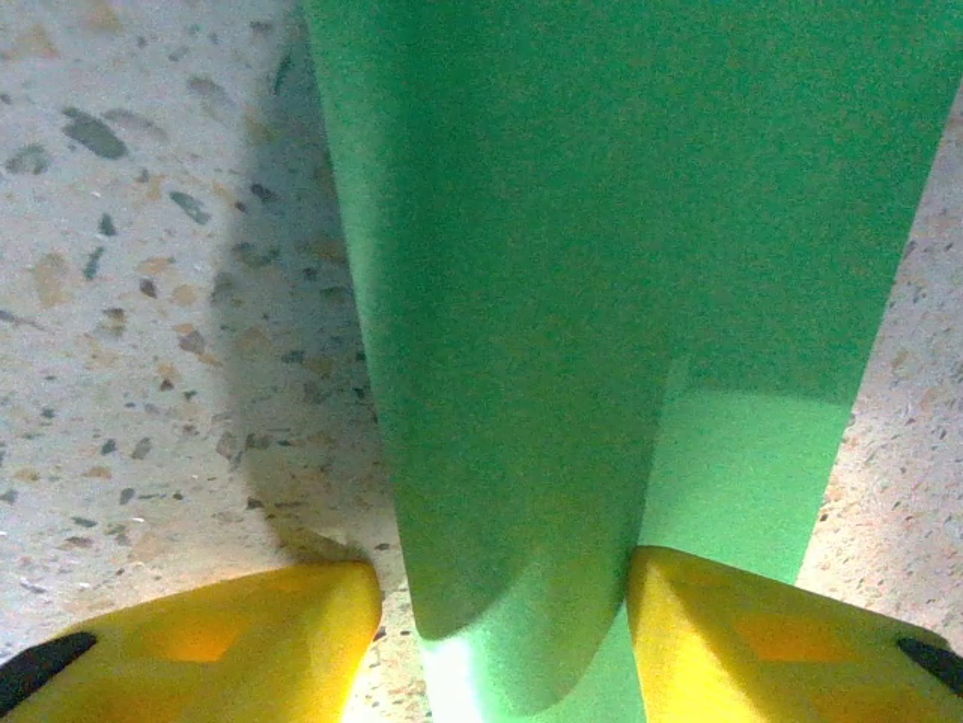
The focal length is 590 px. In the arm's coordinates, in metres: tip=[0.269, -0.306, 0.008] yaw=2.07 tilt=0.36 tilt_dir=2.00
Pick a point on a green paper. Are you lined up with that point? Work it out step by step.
Green paper: pixel (626, 214)
Where the gripper would land: (489, 576)
Offset right in the picture ~ 0.018 m
Offset up in the picture ~ 0.056 m
Picture right, in the arm's axes = (cos(yaw), sin(yaw)) = (cos(2.07), sin(2.07)) = (-0.479, 0.878)
Picture up, in the arm's axes = (-sin(yaw), cos(yaw)) = (-0.878, -0.479)
Move = offset right * picture right + offset up * picture up = 0.018 * (-0.479, 0.878) + 0.056 * (-0.878, -0.479) = (-0.058, -0.011) m
Target = tip + move = (0.269, -0.306) + (-0.058, -0.011) = (0.211, -0.317) m
Distance to move = sqrt((-0.058)**2 + (-0.011)**2) = 0.059 m
Lined up (within 0.02 m)? 0.059 >= 0.02, so no
